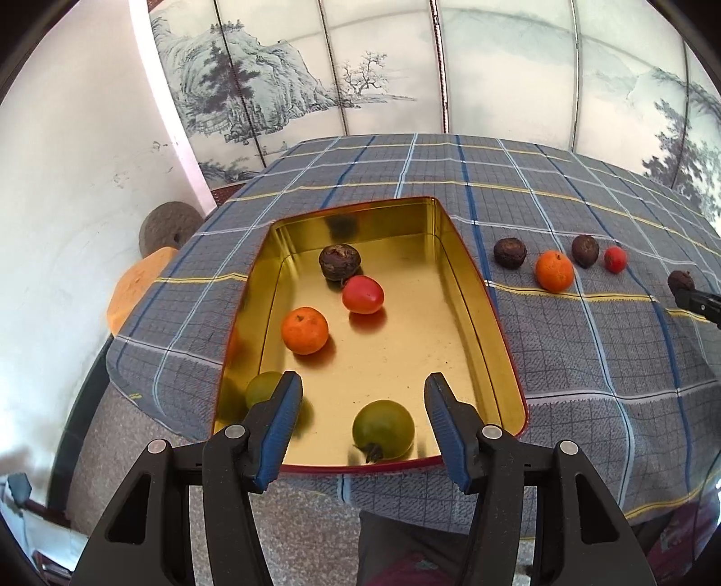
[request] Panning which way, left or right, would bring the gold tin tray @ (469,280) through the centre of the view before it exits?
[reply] right
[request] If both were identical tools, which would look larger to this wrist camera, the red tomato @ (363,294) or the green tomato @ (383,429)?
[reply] the green tomato
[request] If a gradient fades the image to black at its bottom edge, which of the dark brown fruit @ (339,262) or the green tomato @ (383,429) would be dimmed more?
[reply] the green tomato
